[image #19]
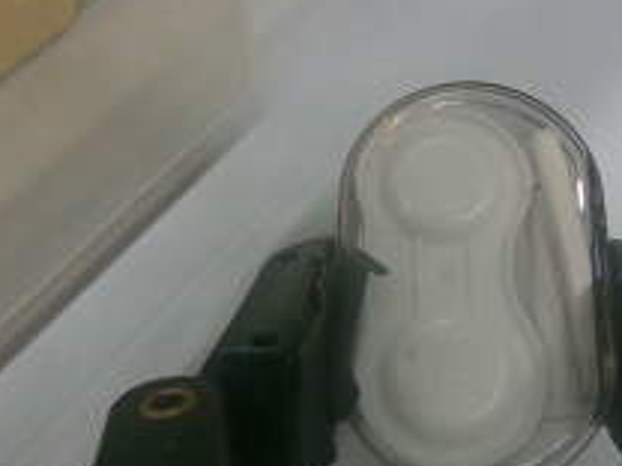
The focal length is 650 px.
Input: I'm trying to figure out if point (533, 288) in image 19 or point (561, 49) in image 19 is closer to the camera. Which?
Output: point (533, 288) in image 19
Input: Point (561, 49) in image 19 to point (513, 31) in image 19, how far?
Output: ~13 mm
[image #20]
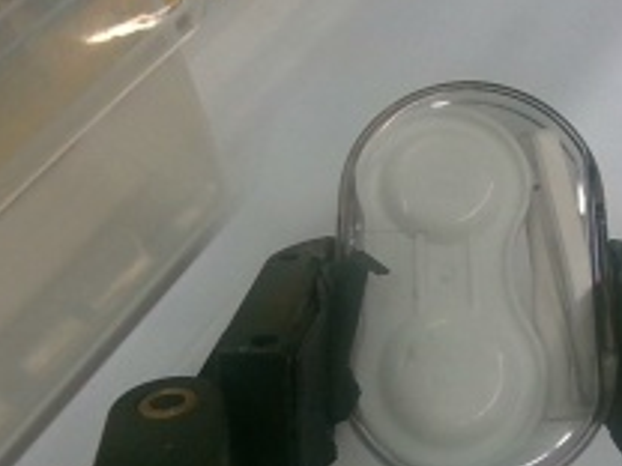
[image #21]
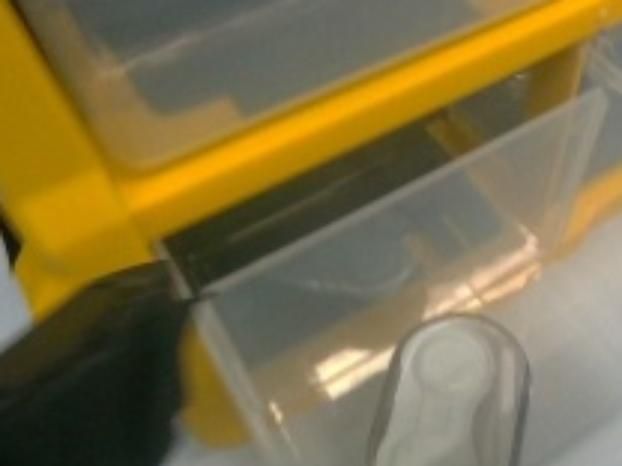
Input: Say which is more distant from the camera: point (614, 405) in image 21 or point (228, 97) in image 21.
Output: point (614, 405) in image 21
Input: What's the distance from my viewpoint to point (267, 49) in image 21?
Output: ~126 mm
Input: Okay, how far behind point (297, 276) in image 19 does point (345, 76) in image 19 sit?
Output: ~75 mm
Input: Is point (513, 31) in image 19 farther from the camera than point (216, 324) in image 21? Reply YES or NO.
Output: YES
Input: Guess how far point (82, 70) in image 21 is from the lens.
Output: ~113 mm
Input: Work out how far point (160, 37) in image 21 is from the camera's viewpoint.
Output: ~115 mm
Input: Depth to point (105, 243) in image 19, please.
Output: ~151 mm
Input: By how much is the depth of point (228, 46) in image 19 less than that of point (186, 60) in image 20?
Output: 54 mm
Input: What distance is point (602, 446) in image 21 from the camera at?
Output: ~202 mm
